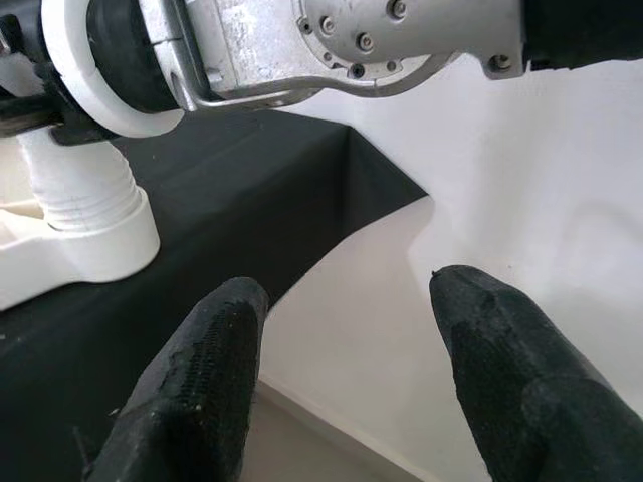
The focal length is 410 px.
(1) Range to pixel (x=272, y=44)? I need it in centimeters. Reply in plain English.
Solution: The depth is 13.3 cm.
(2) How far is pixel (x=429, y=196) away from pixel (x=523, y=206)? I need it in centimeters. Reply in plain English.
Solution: Estimated: 9.5 cm.
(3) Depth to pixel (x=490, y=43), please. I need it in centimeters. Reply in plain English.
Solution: I'd say 11.4 cm.
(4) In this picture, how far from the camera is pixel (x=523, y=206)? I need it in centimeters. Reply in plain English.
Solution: Depth: 40.0 cm.
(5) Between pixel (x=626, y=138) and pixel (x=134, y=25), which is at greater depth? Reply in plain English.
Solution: pixel (x=626, y=138)
